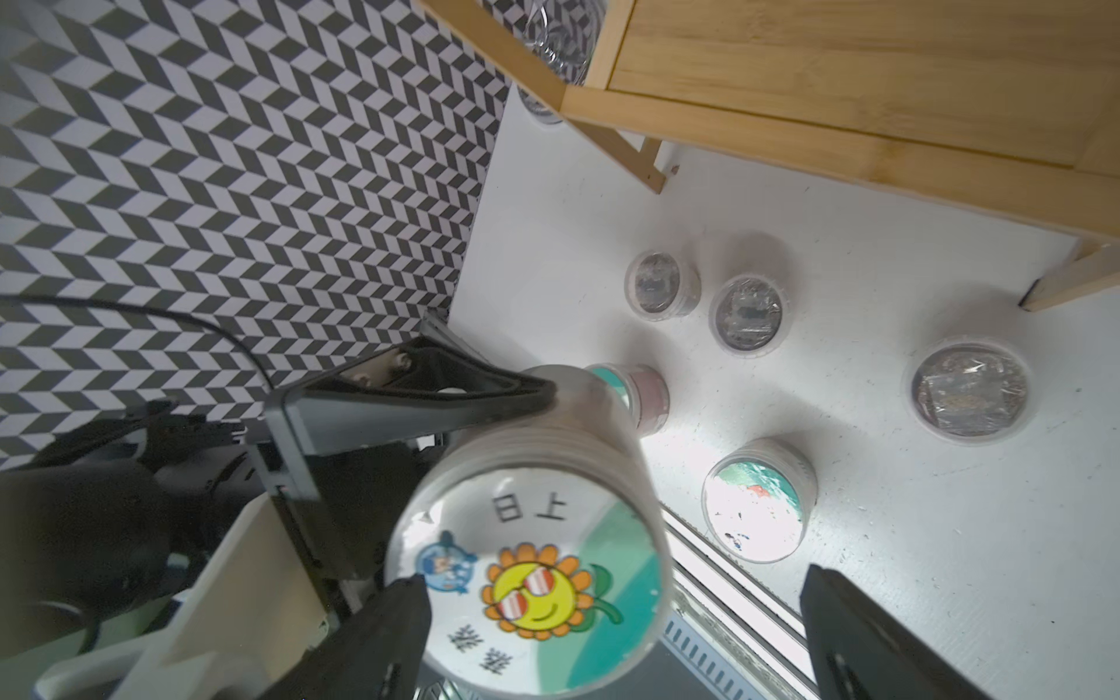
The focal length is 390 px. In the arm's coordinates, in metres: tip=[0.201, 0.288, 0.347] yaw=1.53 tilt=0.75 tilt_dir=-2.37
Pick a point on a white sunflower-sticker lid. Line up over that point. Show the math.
White sunflower-sticker lid: at (532, 581)
Going straight down, the gripper lands at: (637, 556)
Offset right in the picture ≈ -0.028 m
Offset up in the picture ≈ -0.010 m
Picture right, in the arm's axes = (cos(yaw), sin(yaw)) = (cos(1.53), sin(1.53)) = (0.041, 0.999)
Picture up, in the arm's axes = (-sin(yaw), cos(yaw)) = (-0.999, 0.041)
Move = offset right × picture right + offset up × picture up = -0.028 × (0.041, 0.999) + (-0.010) × (-0.999, 0.041) = (0.009, -0.028) m
Goal = tip + move = (0.201, 0.288) + (0.009, -0.028) = (0.210, 0.260) m
Length of the move = √(0.009² + (-0.028)²) = 0.029 m
Lined up before the move (within 0.02 m)? 0.029 ≥ 0.02, so no
